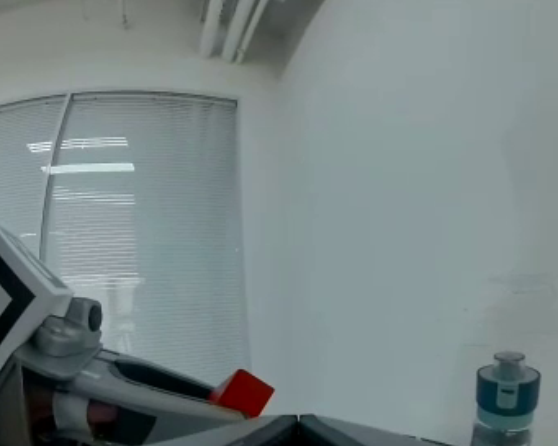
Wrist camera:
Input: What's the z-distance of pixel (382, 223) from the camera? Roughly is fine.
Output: 0.74 m
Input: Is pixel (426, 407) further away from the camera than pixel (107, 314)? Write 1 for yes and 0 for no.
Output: 0
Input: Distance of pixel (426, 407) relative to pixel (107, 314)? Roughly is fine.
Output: 1.43 m
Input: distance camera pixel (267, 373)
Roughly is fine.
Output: 1.16 m
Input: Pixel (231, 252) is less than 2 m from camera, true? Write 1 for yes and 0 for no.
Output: 1
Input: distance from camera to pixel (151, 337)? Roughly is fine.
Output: 1.11 m
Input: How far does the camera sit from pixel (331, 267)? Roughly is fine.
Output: 0.94 m
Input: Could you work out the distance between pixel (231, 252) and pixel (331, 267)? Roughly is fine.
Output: 0.63 m
